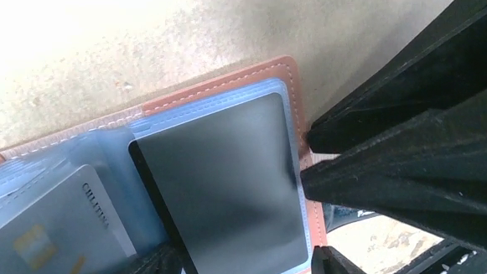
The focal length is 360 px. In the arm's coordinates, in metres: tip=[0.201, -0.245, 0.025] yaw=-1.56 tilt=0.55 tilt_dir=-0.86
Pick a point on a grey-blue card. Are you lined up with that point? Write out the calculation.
Grey-blue card: pixel (230, 198)
Where the gripper would land: (242, 245)
Gap right in the picture ~ -0.005 m
Gap up in the picture ~ 0.023 m
Picture right, in the arm's axes = (cos(yaw), sin(yaw)) = (cos(-1.56), sin(-1.56)) = (0.011, -1.000)
Picture up, in the arm's axes = (-sin(yaw), cos(yaw)) = (1.000, 0.011)
Move = gap right * picture right + gap up * picture up = -0.005 * (0.011, -1.000) + 0.023 * (1.000, 0.011) = (0.023, 0.005) m
Goal = tip + move = (0.201, -0.245) + (0.023, 0.005) = (0.224, -0.240) m
Length of the move = sqrt(0.023**2 + 0.005**2) = 0.024 m
Lined up (within 0.02 m)? 0.024 >= 0.02, so no
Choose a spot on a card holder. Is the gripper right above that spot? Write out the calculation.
Card holder: pixel (240, 76)
Where the gripper would land: (242, 245)
Gap right in the picture ~ 0.005 m
Gap up in the picture ~ 0.066 m
Picture right, in the arm's axes = (cos(yaw), sin(yaw)) = (cos(-1.56), sin(-1.56)) = (0.011, -1.000)
Picture up, in the arm's axes = (-sin(yaw), cos(yaw)) = (1.000, 0.011)
Move = gap right * picture right + gap up * picture up = 0.005 * (0.011, -1.000) + 0.066 * (1.000, 0.011) = (0.066, -0.004) m
Goal = tip + move = (0.201, -0.245) + (0.066, -0.004) = (0.267, -0.249) m
Length of the move = sqrt(0.066**2 + (-0.004)**2) = 0.066 m
Lined up (within 0.02 m)? 0.066 >= 0.02, so no
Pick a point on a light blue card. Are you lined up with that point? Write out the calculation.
Light blue card: pixel (22, 256)
Where the gripper would land: (242, 245)
Gap right in the picture ~ -0.072 m
Gap up in the picture ~ 0.028 m (measured in the arm's xy plane; from this camera angle, the point appears below the landing spot)
Picture right, in the arm's axes = (cos(yaw), sin(yaw)) = (cos(-1.56), sin(-1.56)) = (0.011, -1.000)
Picture up, in the arm's axes = (-sin(yaw), cos(yaw)) = (1.000, 0.011)
Move = gap right * picture right + gap up * picture up = -0.072 * (0.011, -1.000) + 0.028 * (1.000, 0.011) = (0.027, 0.072) m
Goal = tip + move = (0.201, -0.245) + (0.027, 0.072) = (0.228, -0.173) m
Length of the move = sqrt(0.027**2 + 0.072**2) = 0.077 m
Lined up (within 0.02 m)? 0.077 >= 0.02, so no
